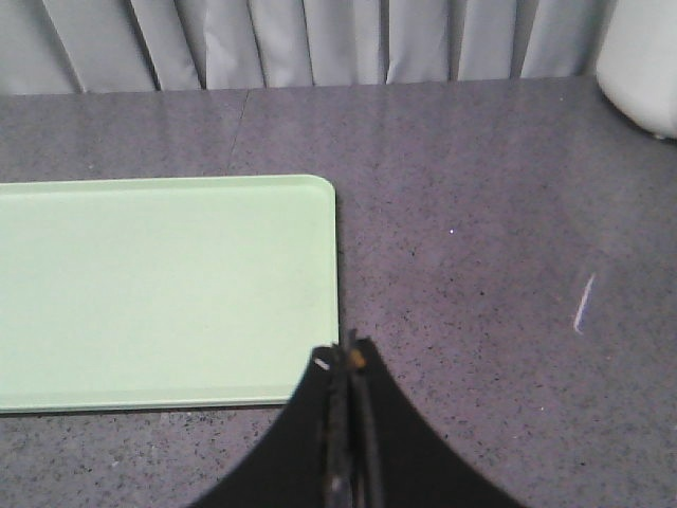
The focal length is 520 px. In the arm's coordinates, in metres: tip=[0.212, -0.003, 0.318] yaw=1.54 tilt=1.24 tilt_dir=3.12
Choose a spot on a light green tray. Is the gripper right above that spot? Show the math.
Light green tray: pixel (172, 291)
Spot straight below the gripper: below the image
Error right in the image: about -0.148 m
Error up in the image: about 0.234 m
Image right, in the arm's axes = (cos(yaw), sin(yaw)) = (cos(1.54), sin(1.54)) = (0.031, 1.000)
Image up, in the arm's axes = (-sin(yaw), cos(yaw)) = (-1.000, 0.031)
Move = error right * image right + error up * image up = -0.148 * (0.031, 1.000) + 0.234 * (-1.000, 0.031) = (-0.239, -0.141) m
Target = tip + move = (0.212, -0.003) + (-0.239, -0.141) = (-0.027, -0.144) m
Distance to move = sqrt((-0.239)^2 + (-0.141)^2) = 0.277 m
Lined up (within 0.02 m)? 0.277 >= 0.02, so no
